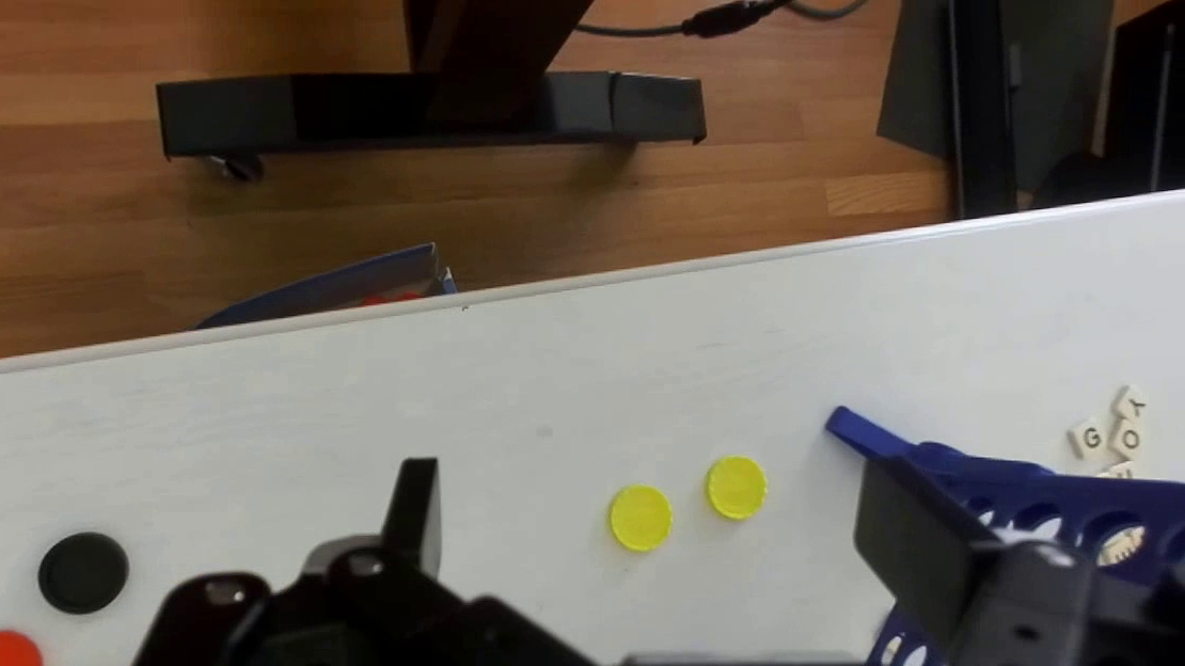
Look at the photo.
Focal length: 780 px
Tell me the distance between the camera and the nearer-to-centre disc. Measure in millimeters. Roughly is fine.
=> 384
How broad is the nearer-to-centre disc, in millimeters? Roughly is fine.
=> 33
